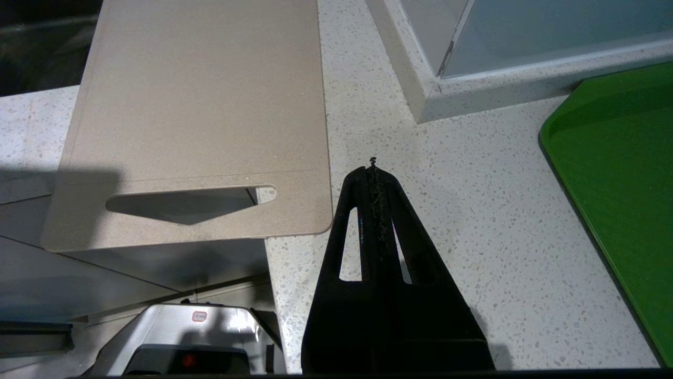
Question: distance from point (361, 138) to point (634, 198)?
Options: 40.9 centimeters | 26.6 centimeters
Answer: 26.6 centimeters

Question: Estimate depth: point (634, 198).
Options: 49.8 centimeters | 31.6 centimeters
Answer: 31.6 centimeters

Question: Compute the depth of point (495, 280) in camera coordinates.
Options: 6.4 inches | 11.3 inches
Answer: 11.3 inches

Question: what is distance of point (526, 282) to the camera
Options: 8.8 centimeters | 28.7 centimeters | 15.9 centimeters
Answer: 28.7 centimeters

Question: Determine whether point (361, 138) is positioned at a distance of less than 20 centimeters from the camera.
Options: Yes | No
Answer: No

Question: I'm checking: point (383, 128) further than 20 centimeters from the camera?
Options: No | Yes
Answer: Yes

